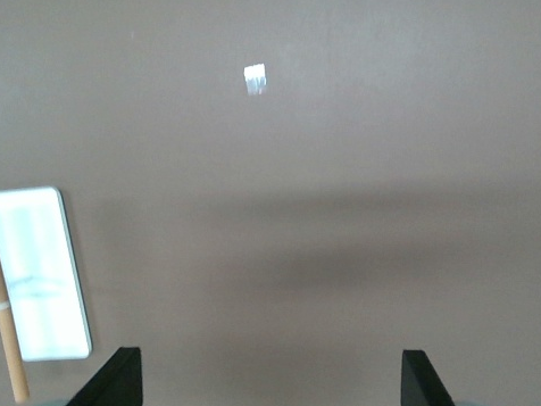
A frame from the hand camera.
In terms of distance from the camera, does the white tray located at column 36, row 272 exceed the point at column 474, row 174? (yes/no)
Yes
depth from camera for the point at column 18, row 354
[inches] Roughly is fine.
21
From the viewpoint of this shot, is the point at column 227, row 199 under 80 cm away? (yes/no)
Yes
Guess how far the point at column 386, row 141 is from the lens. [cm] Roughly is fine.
52
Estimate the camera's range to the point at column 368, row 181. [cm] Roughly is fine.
53
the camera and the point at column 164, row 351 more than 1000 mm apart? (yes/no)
No
